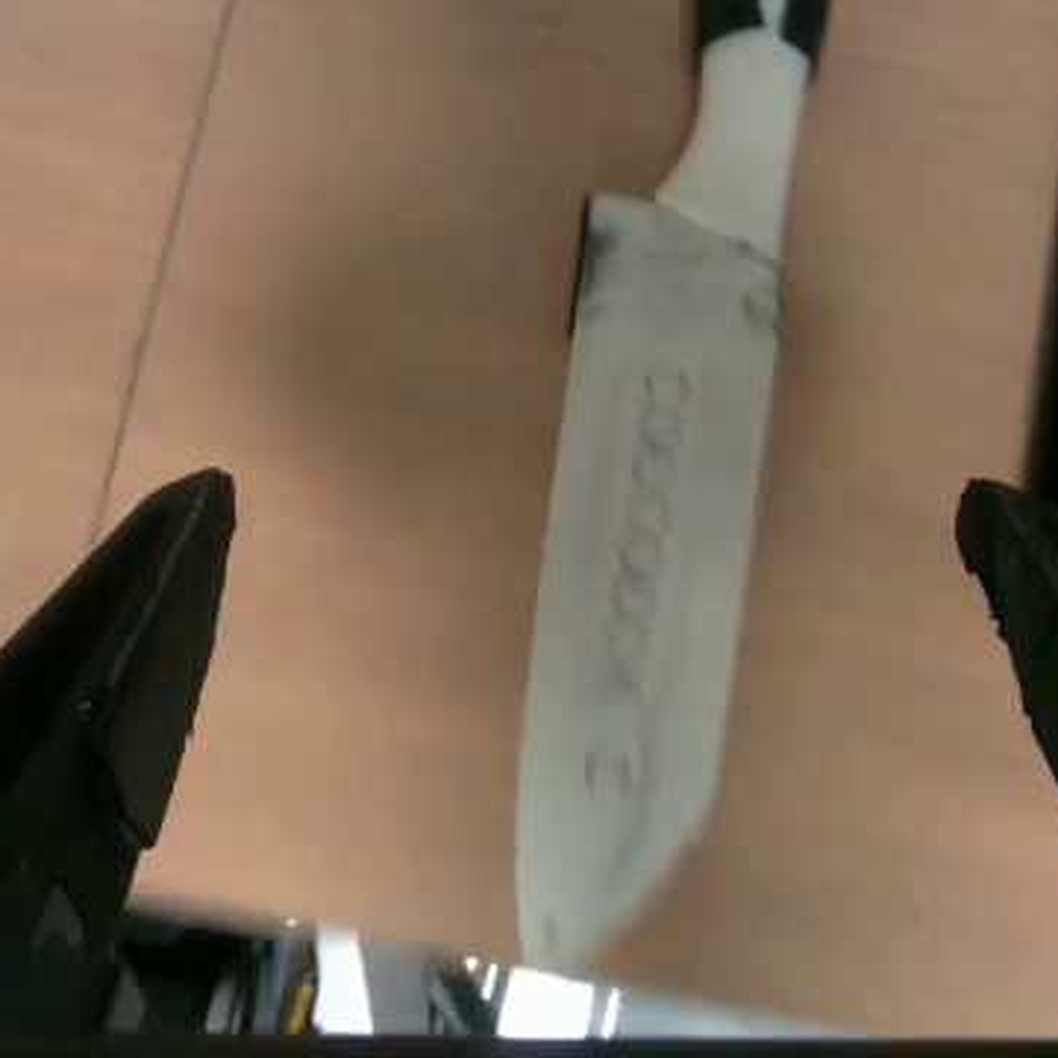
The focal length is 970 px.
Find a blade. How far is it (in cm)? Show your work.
Position in the image: (659, 559)
Opposite edges: (597, 945), (690, 219)
Apparent size = √((690 − 597)² + (945 − 219)²) = 732 px
Actual size ≈ 14.7 cm
Distance = focal length × actual size ÷ apparent size = 970 × 14.7 ÷ 732 = 19.5 cm
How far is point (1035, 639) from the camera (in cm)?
11.1
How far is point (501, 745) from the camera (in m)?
0.197
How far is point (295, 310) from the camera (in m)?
0.210
